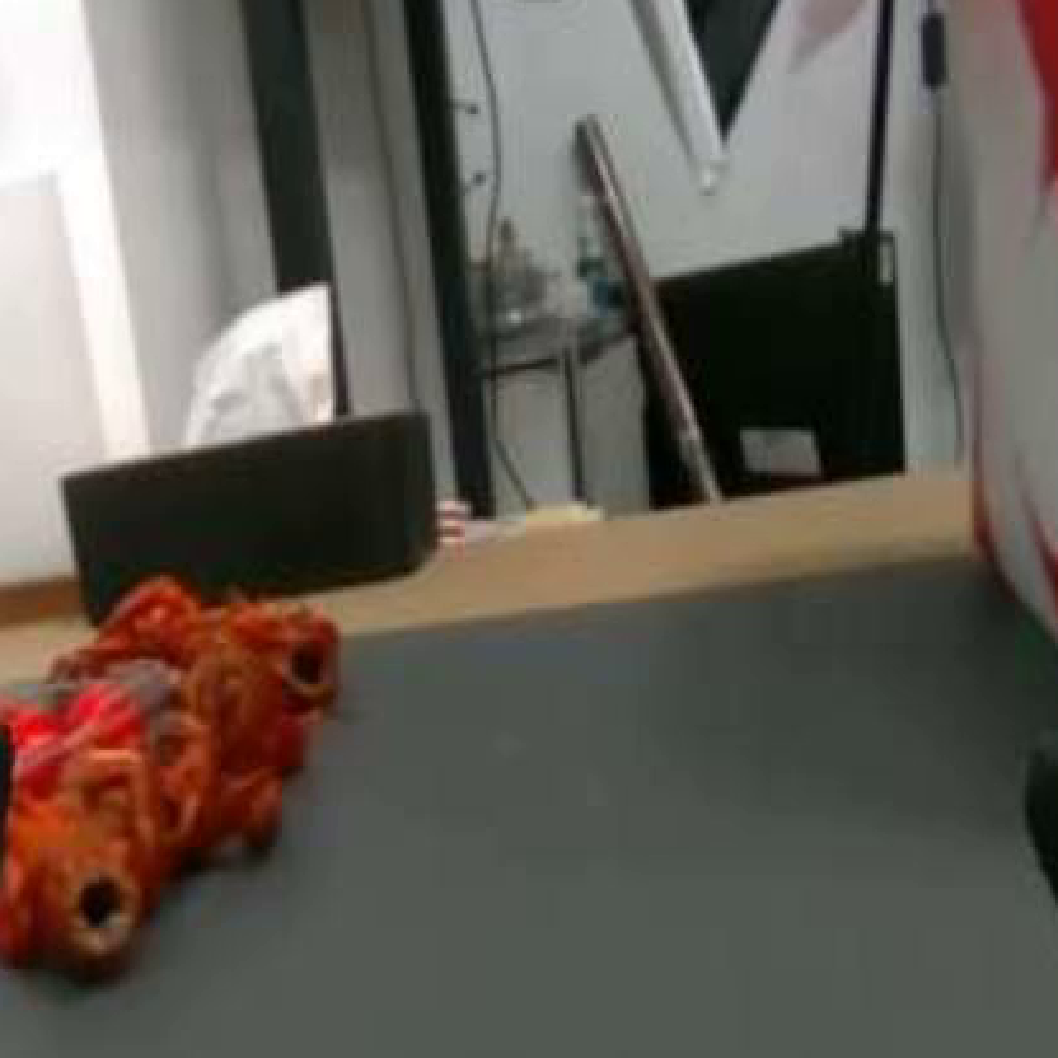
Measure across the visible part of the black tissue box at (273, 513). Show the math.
Physical size ≈ 23.9 cm
Opposite edges: (76, 546), (432, 487)
Size in pixels = √((432 - 76)² + (546 - 487)²) = 361 px
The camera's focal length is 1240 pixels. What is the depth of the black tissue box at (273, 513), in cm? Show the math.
Depth = focal length × physical size / size in pixels = 1240 × 23.9 / 361 = 82.1 cm
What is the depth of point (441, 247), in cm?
141.9
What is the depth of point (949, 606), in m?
0.47
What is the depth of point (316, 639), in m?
0.53
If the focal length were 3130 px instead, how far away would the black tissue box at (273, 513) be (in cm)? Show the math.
Depth = focal length × physical size / size in pixels = 3130 × 23.9 / 361 = 207.2 cm
